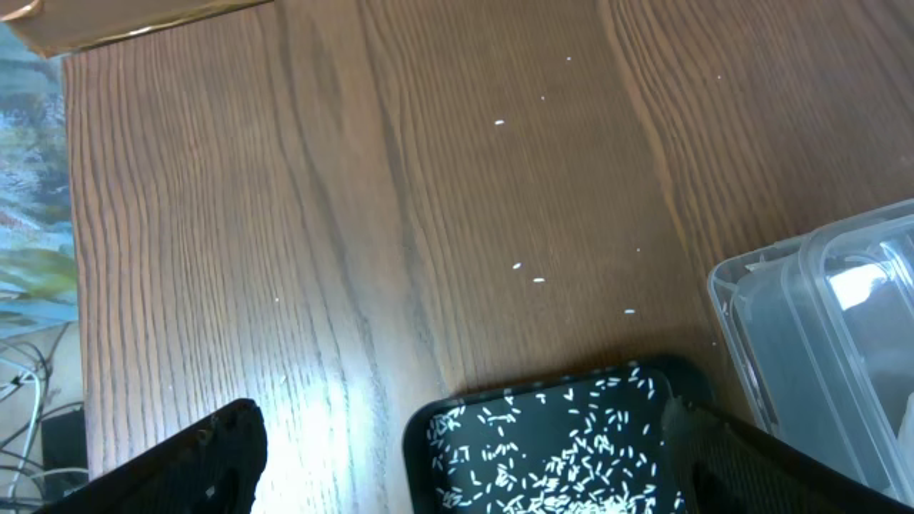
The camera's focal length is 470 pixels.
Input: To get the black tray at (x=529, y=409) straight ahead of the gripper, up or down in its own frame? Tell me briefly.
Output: It's down in the gripper's frame.
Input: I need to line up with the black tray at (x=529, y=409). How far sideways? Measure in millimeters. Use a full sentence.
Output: Measured left/right from the fingertips, the black tray sits 47 millimetres right.
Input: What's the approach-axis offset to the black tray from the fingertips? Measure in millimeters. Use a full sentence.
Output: Depth-wise, along the approach, the black tray lies in front of the fingers by 166 millimetres.
